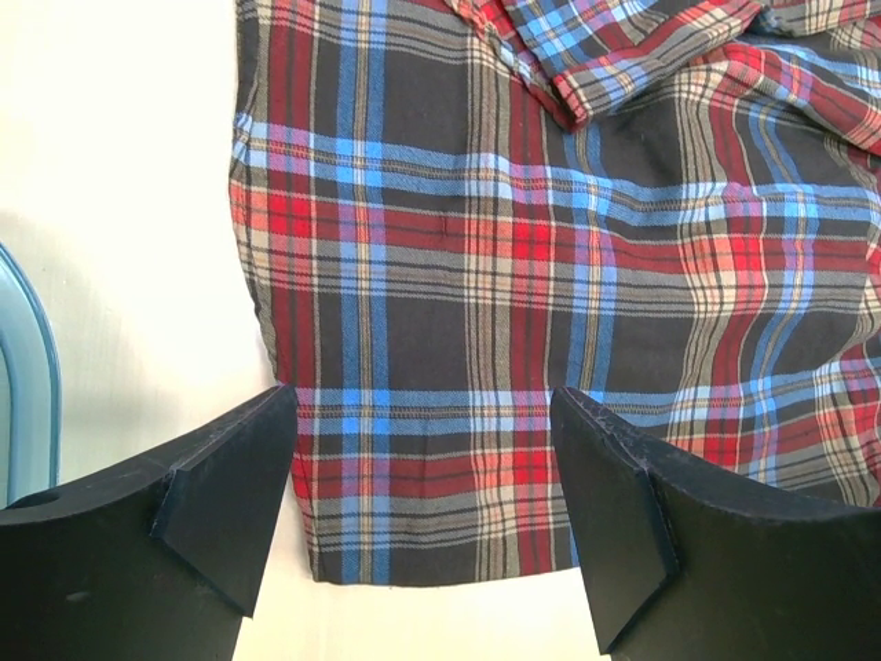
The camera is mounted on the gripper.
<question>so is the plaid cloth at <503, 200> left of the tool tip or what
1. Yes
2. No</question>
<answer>2</answer>
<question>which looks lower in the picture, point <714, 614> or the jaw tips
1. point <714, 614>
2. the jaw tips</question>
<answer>1</answer>
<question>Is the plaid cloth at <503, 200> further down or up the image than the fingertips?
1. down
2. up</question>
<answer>2</answer>
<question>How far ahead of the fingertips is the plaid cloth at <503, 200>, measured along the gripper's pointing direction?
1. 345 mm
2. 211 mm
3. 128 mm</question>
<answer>3</answer>
